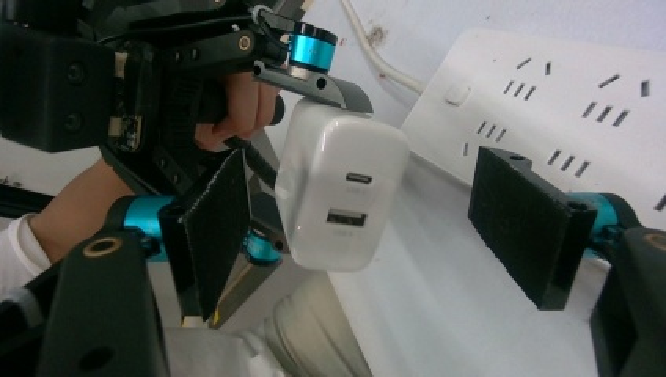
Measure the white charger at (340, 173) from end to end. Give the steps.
Actual span ≈ 4.9 cm
Edges: (316, 270), (356, 113)
Span in the image = √((356 − 316)² + (270 − 113)²) = 162 px
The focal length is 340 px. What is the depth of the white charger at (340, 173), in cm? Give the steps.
Distance = focal length × actual span / span in the image = 340 × 4.9 / 162 = 10.3 cm
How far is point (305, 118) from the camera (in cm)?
11.2
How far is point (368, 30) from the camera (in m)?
0.350
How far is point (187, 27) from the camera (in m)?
0.140
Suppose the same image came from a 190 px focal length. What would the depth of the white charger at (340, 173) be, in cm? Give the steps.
Distance = focal length × actual span / span in the image = 190 × 4.9 / 162 = 5.7 cm
